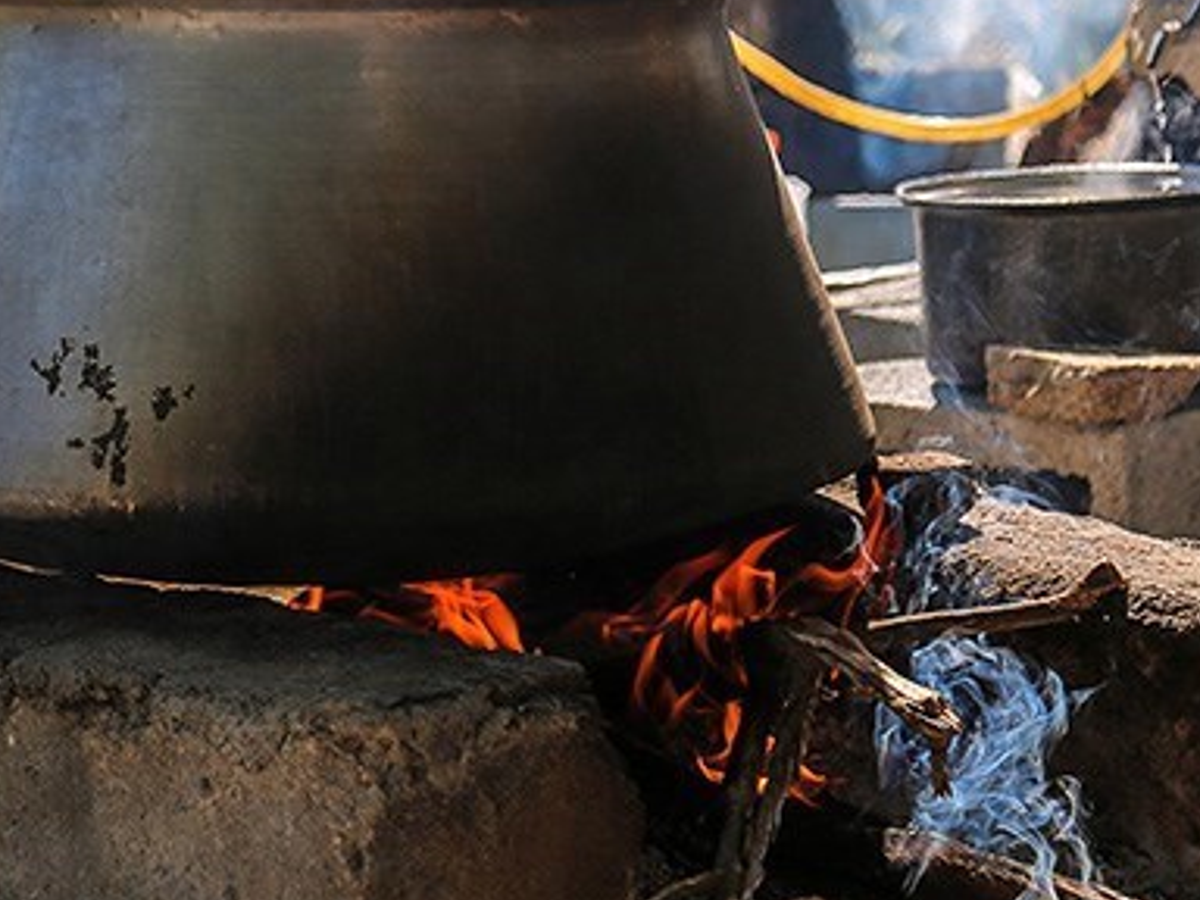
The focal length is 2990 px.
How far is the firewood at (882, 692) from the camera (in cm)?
261.9
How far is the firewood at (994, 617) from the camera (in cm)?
275.0
